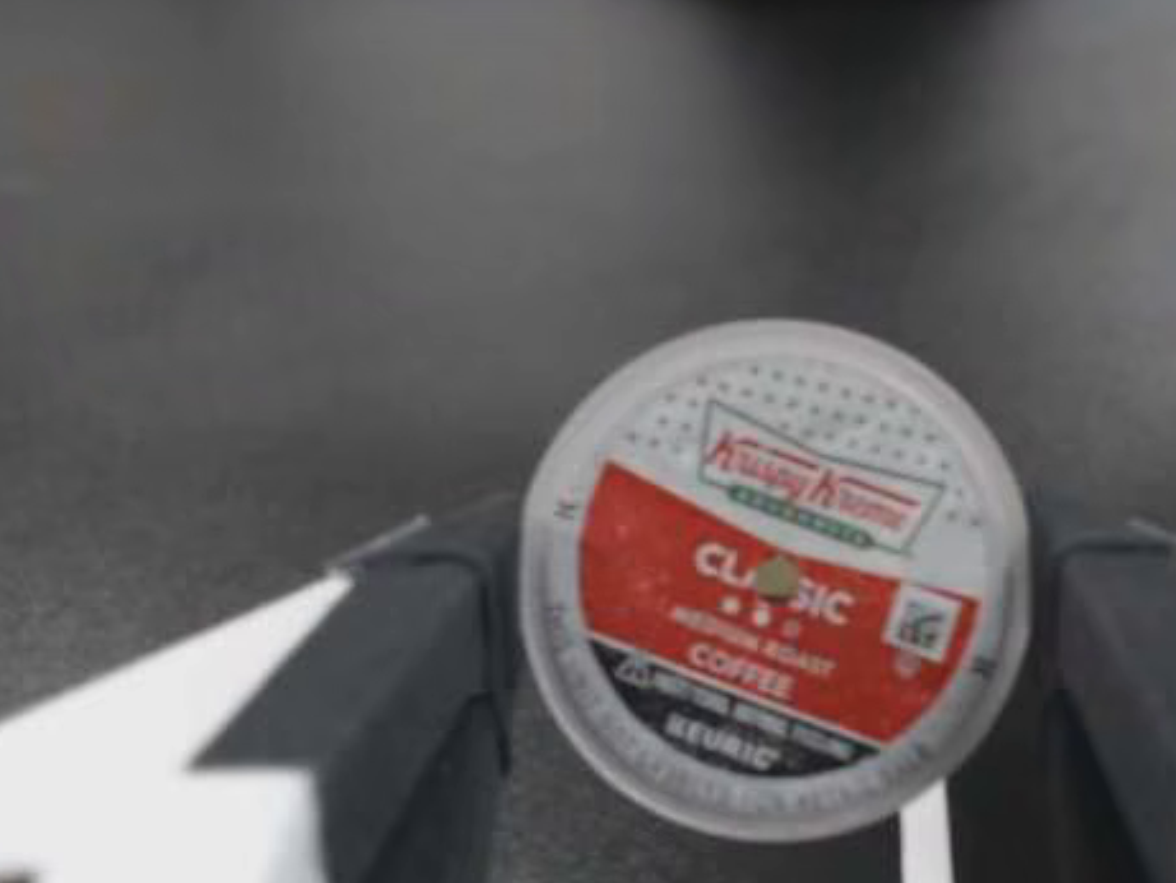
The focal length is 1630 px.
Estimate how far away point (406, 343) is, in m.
0.432
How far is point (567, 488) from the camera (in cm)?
12.1
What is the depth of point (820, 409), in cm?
11.9
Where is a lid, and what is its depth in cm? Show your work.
Pixel: (776, 552)
Opposite edges: (775, 322), (775, 840)
Size in the image = 840 − 322 = 518 px
Physical size ≈ 3.8 cm
Depth = focal length × physical size ÷ size in the image = 1630 × 3.8 ÷ 518 = 12.0 cm
